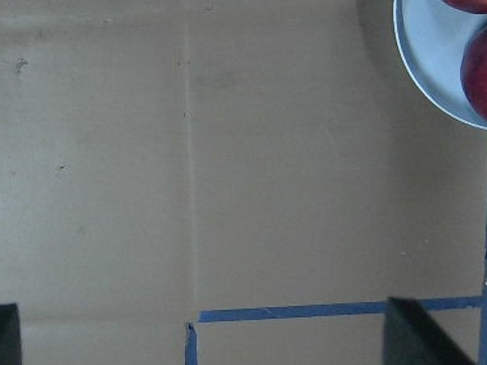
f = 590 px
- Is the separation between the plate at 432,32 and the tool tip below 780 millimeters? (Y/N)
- Y.
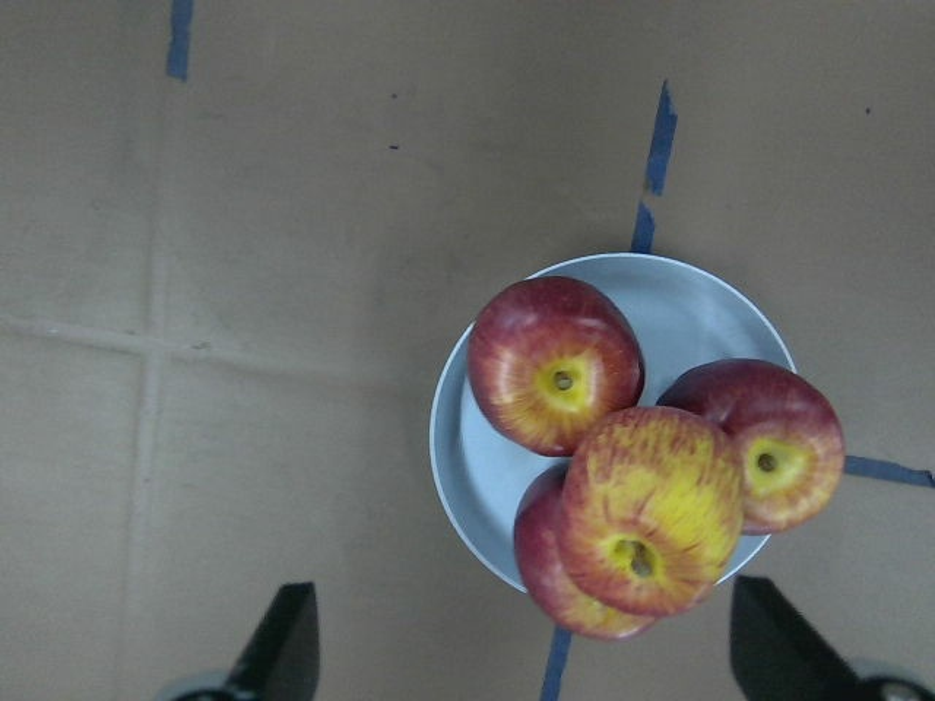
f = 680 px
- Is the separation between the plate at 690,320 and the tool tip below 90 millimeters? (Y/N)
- N.
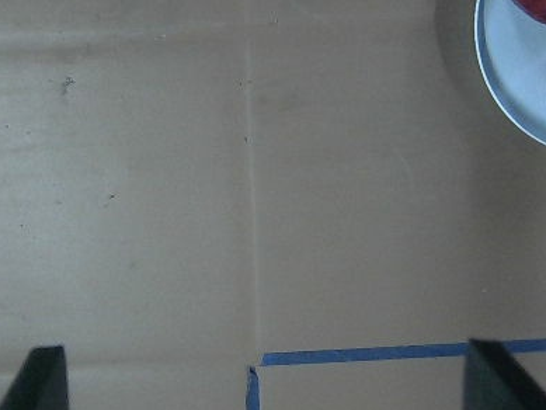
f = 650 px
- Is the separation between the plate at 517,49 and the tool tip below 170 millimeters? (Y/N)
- N.
